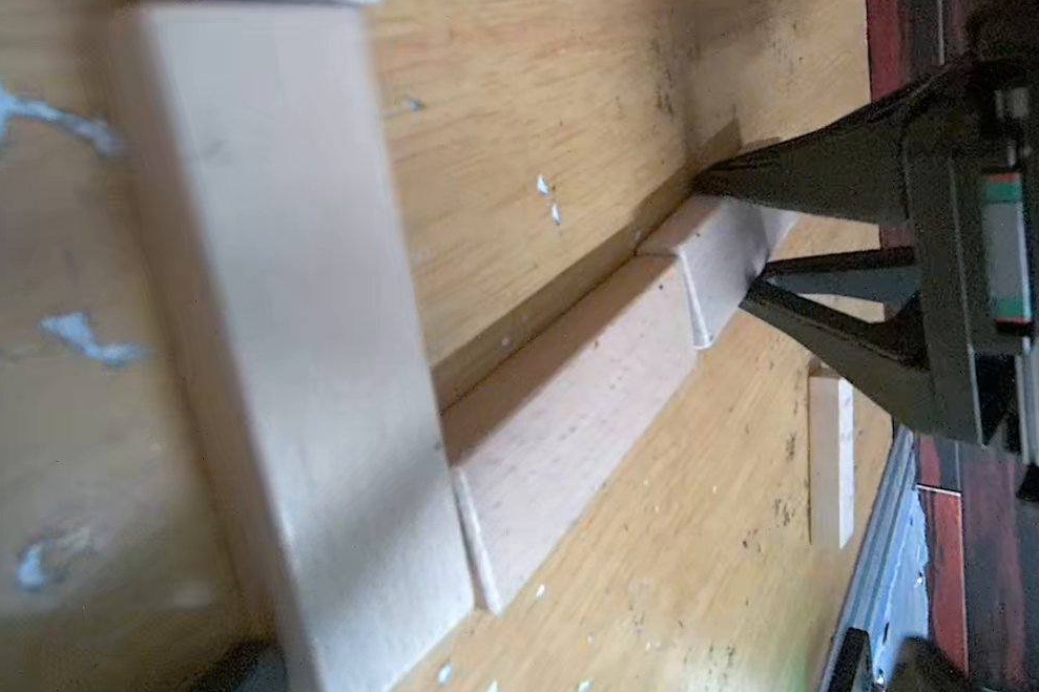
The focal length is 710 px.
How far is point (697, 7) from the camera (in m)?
0.22
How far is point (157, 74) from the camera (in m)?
0.07
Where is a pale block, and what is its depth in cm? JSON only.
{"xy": [246, 89], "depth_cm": 8.3}
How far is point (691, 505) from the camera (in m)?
0.22
